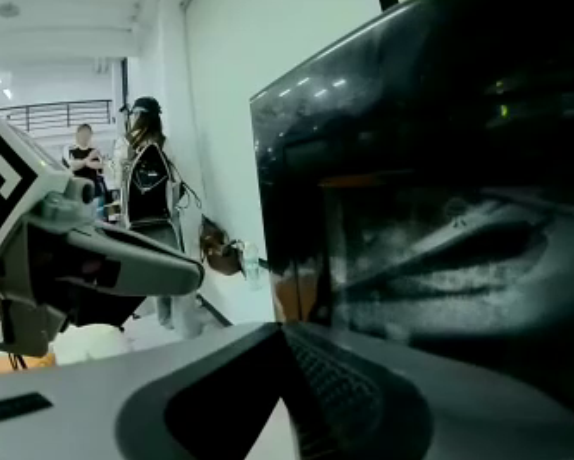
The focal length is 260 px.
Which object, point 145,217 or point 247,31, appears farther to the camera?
point 145,217

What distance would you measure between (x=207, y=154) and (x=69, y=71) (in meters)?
6.890

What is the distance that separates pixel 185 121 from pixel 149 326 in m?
1.586

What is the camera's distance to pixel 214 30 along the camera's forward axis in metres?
1.361

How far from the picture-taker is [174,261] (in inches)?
7.44

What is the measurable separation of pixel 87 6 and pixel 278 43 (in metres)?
2.396

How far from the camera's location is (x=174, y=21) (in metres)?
1.670

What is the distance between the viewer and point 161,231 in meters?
1.360

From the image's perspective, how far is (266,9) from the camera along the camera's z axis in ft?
3.178

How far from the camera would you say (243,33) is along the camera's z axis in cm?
114.3

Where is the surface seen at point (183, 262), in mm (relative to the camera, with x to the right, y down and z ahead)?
(-79, 26, 192)

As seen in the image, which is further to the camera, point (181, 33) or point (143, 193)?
point (181, 33)

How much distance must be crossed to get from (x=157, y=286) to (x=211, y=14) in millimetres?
1944

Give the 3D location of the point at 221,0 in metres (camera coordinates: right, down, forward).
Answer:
(-0.417, -1.423, 1.230)

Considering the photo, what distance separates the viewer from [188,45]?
1.733m

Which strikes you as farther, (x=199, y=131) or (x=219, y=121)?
(x=199, y=131)

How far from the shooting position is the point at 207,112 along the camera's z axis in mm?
1677
